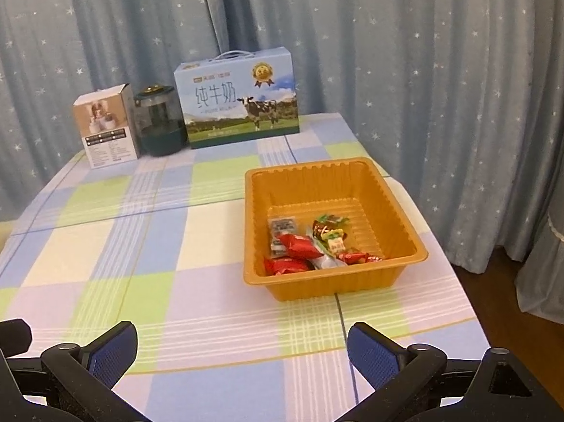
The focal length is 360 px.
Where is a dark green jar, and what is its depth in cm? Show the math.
Position in the image: (157, 120)
Opposite edges: (137, 124), (183, 117)
Size in the image = √((183 - 137)² + (124 - 117)²) = 47 px
Real size ≈ 11.4 cm
Depth = focal length × real size / size in the image = 360 × 11.4 / 47 = 87.3 cm
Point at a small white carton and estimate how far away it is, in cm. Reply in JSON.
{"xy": [106, 130], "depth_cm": 84.0}
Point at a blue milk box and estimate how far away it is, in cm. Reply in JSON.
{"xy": [238, 101], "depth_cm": 81.5}
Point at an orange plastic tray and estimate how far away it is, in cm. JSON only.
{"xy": [268, 191], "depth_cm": 61.1}
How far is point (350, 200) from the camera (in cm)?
60.6
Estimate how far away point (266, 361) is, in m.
0.386
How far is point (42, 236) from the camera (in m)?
0.673
